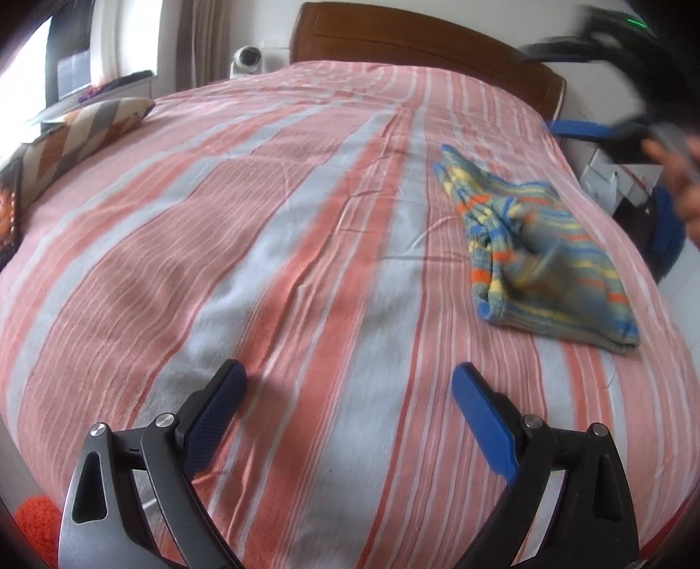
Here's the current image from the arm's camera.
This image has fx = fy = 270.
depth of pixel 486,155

43.5 centimetres

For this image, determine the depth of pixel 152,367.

9.2 centimetres

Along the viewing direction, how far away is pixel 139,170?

19.7 centimetres

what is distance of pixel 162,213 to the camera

15.8 centimetres

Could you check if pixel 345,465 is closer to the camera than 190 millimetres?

yes

